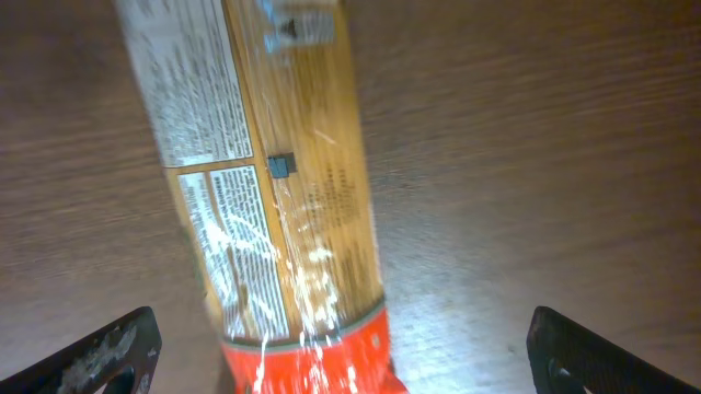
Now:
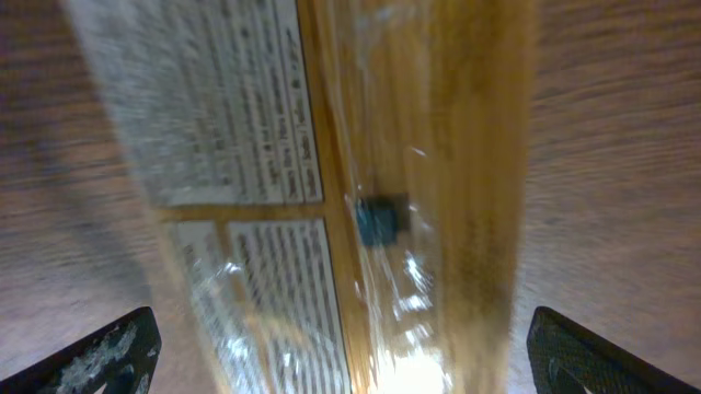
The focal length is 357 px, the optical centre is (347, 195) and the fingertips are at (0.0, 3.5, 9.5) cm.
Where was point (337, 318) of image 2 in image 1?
[265, 219]
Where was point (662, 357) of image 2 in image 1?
[499, 281]
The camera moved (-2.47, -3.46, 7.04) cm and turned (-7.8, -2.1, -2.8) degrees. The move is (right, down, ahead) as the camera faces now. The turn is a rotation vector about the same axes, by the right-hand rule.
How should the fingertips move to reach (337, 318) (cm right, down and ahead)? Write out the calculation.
In image 1: (265, 219)
Lens distortion: small
With the camera's turn undone = (265, 219) rotated by (7.8, 2.1, 2.8) degrees = (279, 167)
Parallax in y = 167 - 318 = -151 px
Pixels from centre = 167 - 195 = -28 px
Depth = (focal length * move down - pixels from centre * move ahead) / parallax = (357 * (-3.46) - (-28) * 7.04) / (-151) = (-1235.22 - (-197.12)) / (-151) = -1038.1 / (-151) = 6.9 cm
Right of the camera = (x - centre x) * depth / focal length = (337 - 347) * 6.9 / 357 = -0.2 cm
Down from the camera = (y - centre y) * depth / focal length = (318 - 195) * 6.9 / 357 = 2.4 cm
Offset = (right, down, depth) - fingertips = (-0.2, 2.4, 6.9) - (0.0, 3.5, 9.5) = (-0.2, -1.1, -2.6) cm
Between the fingers? no
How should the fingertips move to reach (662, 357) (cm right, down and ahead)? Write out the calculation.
In image 1: (499, 281)
Lens distortion: small
With the camera's turn undone = (499, 281) rotated by (7.8, 2.1, 2.8) degrees = (508, 239)
Parallax in x = 508 - 662 = -154 px
Pixels from centre = 508 - 347 = 161 px
Depth = (focal length * move right - pixels from centre * move ahead) / parallax = (357 * (-2.47) - 161 * 7.04) / (-154) = (-881.79 - 1133.44) / (-154) = -2015.23 / (-154) = 13.1 cm
Right of the camera ≈ 11.7 cm
Down from the camera ≈ 6.0 cm
Offset = (right, down, depth) - fingertips = (11.7, 6.0, 13.1) - (0.0, 3.5, 9.5) = (11.7, 2.5, 3.6) cm
Between the fingers? no
